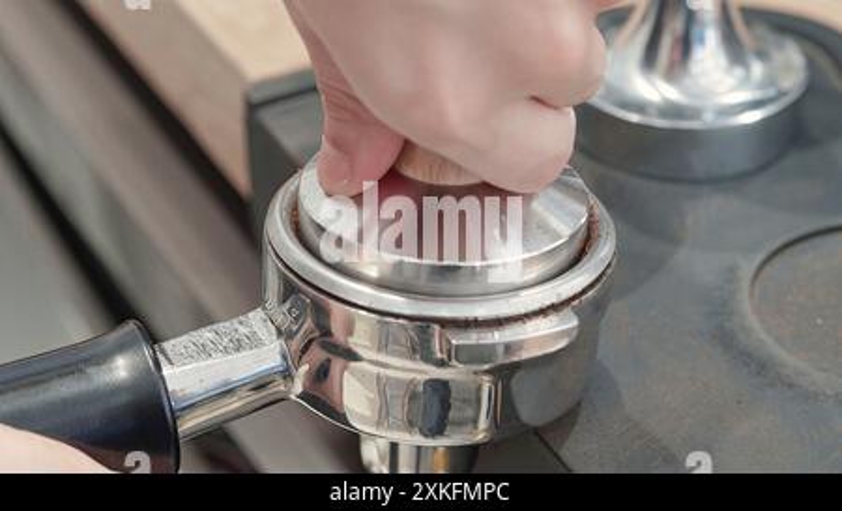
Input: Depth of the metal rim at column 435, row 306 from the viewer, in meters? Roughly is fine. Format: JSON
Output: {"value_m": 0.37}
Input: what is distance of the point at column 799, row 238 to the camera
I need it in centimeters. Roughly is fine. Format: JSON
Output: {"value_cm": 48}
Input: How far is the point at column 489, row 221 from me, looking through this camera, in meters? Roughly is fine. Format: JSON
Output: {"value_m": 0.37}
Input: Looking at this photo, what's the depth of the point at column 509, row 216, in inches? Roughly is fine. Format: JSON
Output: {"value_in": 15}
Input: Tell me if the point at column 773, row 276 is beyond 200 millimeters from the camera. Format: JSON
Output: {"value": true}
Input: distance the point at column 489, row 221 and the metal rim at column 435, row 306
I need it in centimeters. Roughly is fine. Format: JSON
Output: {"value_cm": 2}
